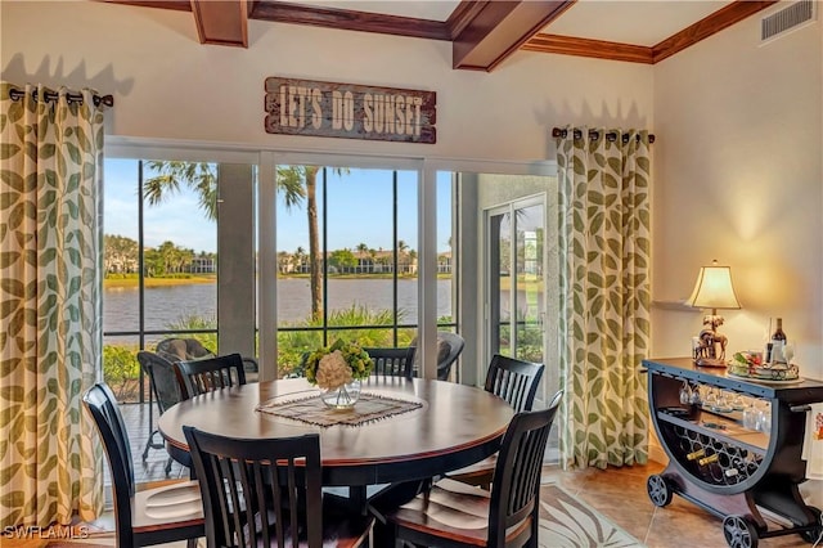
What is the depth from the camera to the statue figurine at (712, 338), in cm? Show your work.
Opposite edges: (715, 313), (708, 366)
True span across the line of sight ~ 31.4 cm
Span in the image = sqrt((715 - 708)**2 + (366 - 313)**2) = 53 px
Focal length ~ 570 px
Distance from the camera = focal length * true span / span in the image = 570 * 31.4 / 53 = 337.7 cm
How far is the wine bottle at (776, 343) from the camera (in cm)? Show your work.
Opposite edges: (777, 318), (776, 364)
True span across the line of sight ~ 23.3 cm
Span in the image = sqrt((777 - 776)**2 + (364 - 318)**2) = 46 px
Distance from the camera = focal length * true span / span in the image = 570 * 23.3 / 46 = 288.7 cm
